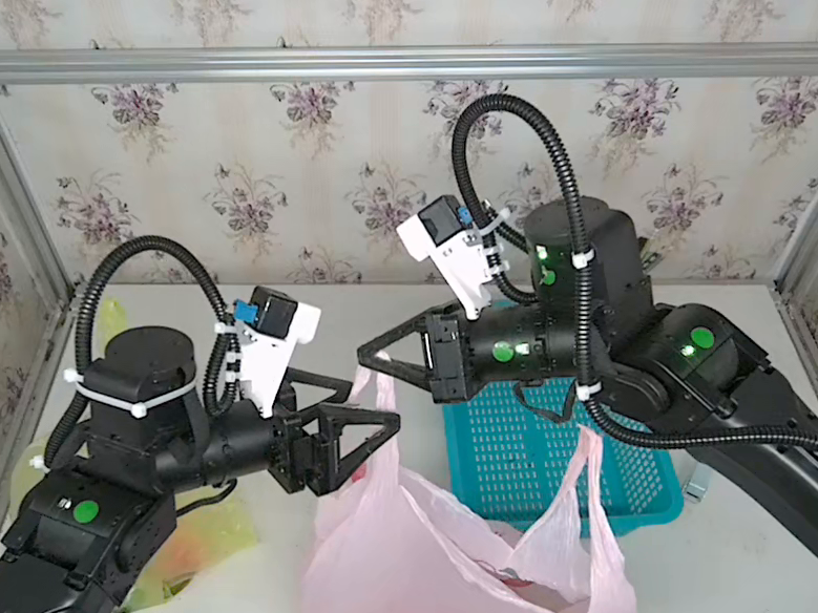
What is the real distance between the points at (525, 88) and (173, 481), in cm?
74.7
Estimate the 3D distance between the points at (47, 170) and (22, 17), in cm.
22.5
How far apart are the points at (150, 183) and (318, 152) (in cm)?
24.7
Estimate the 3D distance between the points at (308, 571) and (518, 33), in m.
0.70
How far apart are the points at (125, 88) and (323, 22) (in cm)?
27.9
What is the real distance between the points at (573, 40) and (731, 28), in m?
0.20
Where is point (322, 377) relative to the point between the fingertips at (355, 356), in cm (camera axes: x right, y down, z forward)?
-3.0, 1.8, 3.7
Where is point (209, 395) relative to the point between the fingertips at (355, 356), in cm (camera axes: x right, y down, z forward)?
-9.8, 2.8, -7.6
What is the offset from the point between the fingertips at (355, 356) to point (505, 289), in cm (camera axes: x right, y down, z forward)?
11.5, -5.0, -4.4
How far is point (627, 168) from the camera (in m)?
1.11
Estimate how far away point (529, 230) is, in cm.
50.2
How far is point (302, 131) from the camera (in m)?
1.07
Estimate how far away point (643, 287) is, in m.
0.51
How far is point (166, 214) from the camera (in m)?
1.15
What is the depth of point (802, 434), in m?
0.46
